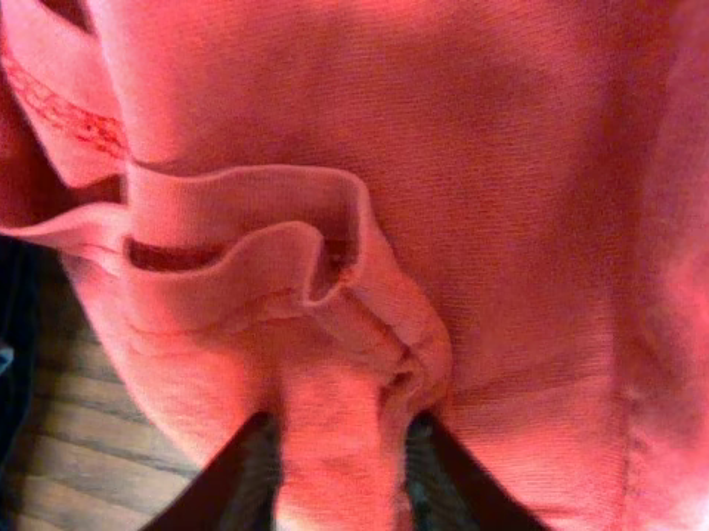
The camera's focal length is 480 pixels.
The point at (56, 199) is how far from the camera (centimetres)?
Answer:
Approximately 9.2 centimetres
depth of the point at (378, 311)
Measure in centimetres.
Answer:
Approximately 8.8 centimetres
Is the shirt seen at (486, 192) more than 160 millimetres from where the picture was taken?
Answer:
No
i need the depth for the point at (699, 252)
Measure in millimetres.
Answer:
Approximately 78 millimetres
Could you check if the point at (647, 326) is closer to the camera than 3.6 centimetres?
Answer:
No
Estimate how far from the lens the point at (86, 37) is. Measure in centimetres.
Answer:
Approximately 8.2 centimetres
